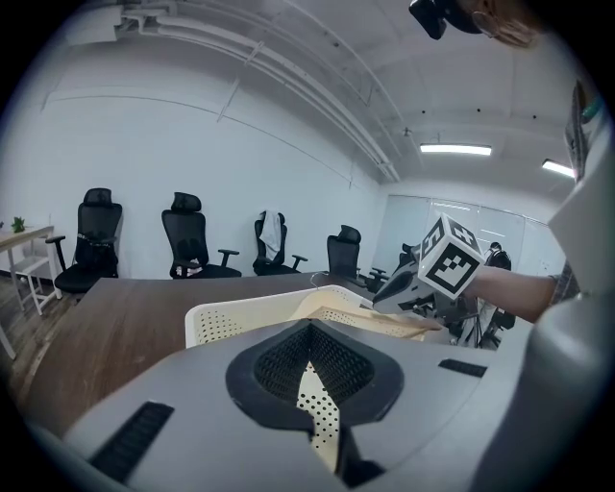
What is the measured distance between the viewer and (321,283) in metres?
0.779

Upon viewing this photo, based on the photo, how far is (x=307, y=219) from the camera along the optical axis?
7.460ft

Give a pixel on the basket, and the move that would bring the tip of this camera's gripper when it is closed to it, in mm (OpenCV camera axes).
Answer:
[231, 323], offset (-142, 80, 113)

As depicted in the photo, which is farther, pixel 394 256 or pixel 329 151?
pixel 394 256

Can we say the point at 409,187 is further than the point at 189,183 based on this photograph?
Yes

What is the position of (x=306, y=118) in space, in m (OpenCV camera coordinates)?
(-0.019, -2.023, 1.833)

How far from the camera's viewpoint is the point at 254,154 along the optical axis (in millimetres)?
1565

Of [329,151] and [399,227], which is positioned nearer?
[329,151]

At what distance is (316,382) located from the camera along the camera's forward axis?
22.8 cm

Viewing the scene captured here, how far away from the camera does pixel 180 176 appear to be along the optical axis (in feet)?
3.754

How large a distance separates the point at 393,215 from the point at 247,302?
387.6cm

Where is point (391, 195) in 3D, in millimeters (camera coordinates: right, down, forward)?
(2163, -1345, 3314)

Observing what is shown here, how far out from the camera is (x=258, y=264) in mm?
1630

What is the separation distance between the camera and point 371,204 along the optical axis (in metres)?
3.432

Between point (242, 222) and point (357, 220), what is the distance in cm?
244.9

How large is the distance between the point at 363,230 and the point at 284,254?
7.127 ft

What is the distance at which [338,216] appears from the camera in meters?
2.722

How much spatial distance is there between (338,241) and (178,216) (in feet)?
5.163
